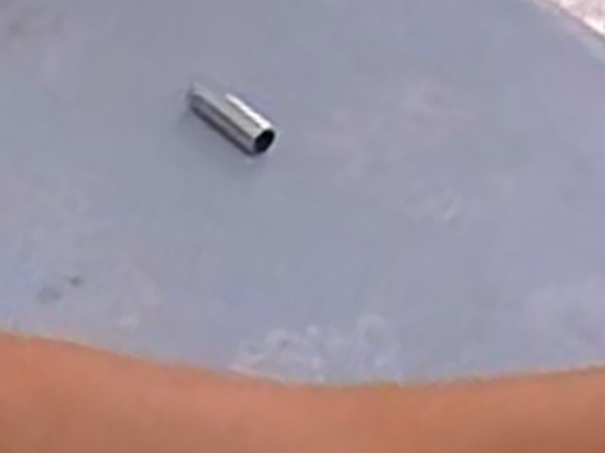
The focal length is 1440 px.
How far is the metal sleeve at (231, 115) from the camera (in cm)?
53.1
